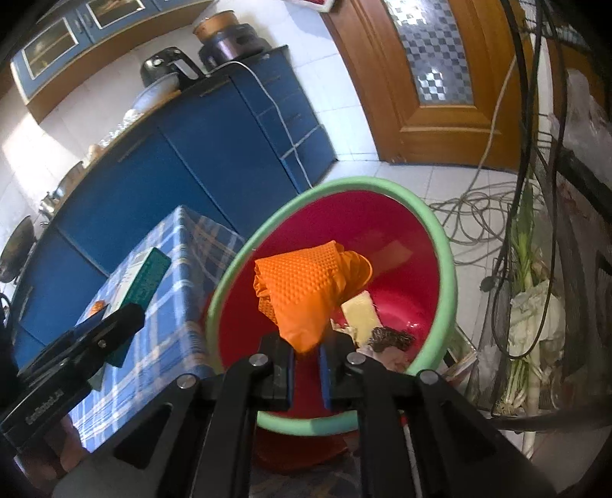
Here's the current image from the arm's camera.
Operator: Length of the straight line joining the surface at (145, 97) and the surface at (323, 302) in mm?
Robot: 897 mm
Operator: The surface at (323, 302) is how far from the camera in mm?
Robot: 101 mm
Operator: What depth does the camera see the surface at (434, 107) at in mm?
Robot: 745 mm
Operator: Given the surface at (272, 178) and the surface at (145, 97), return the one closer to the camera.
Robot: the surface at (145, 97)
Operator: Of the surface at (335, 132) and the surface at (432, 98), which lies nearer to the camera?
Robot: the surface at (432, 98)
